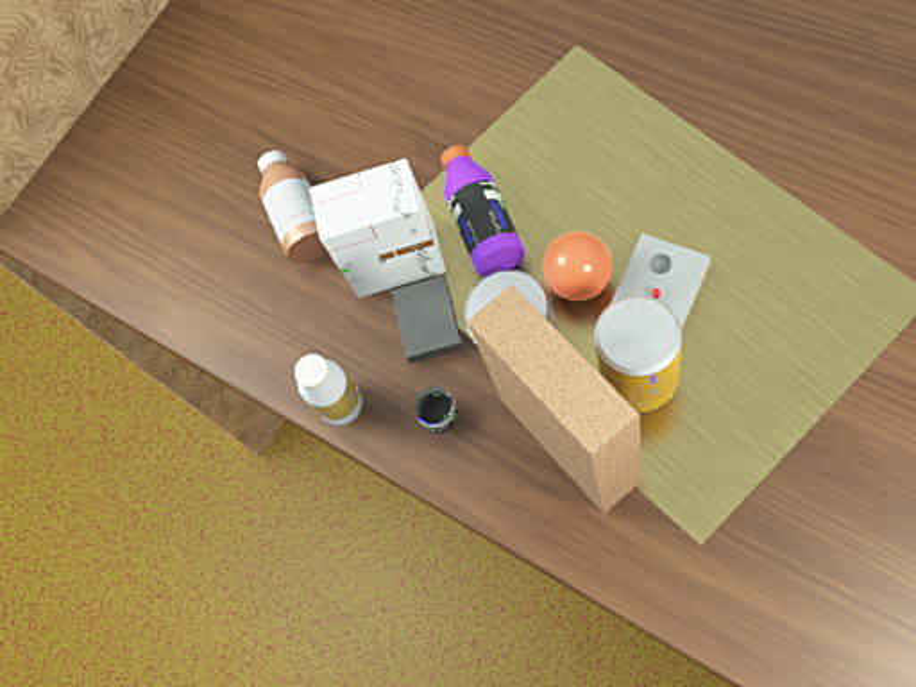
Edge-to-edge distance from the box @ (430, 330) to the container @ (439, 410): 4.1 centimeters
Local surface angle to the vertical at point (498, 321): 90 deg
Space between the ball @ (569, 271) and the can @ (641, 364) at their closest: 4.7 centimeters
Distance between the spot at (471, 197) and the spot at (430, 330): 13.8 centimeters
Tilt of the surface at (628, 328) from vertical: 90 deg
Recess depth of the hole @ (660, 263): 1.3 centimeters
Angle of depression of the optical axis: 66 deg
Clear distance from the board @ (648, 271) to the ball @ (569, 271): 1.0 centimeters
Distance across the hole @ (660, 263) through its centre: 2.2 centimeters
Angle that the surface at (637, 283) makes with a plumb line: 90 deg
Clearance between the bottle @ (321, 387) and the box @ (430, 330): 5.7 centimeters
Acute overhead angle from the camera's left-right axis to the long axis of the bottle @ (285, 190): 65 deg
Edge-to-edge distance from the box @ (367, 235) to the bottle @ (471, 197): 2.1 centimeters
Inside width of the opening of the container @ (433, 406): 3.5 centimeters
